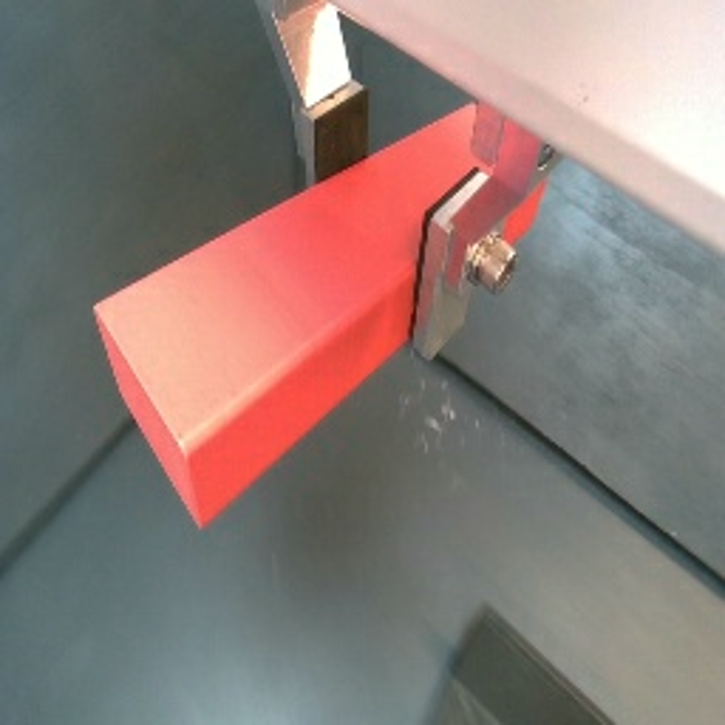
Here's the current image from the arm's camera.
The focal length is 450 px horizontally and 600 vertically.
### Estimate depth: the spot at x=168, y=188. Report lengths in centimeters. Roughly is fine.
approx. 33 cm

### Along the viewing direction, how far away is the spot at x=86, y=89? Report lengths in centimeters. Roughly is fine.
approx. 29 cm

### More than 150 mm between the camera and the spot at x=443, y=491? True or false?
true

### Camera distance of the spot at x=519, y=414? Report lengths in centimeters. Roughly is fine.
approx. 34 cm

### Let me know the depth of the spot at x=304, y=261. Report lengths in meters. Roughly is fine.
approx. 0.12 m

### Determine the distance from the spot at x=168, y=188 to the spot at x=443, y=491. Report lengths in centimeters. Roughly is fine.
approx. 26 cm

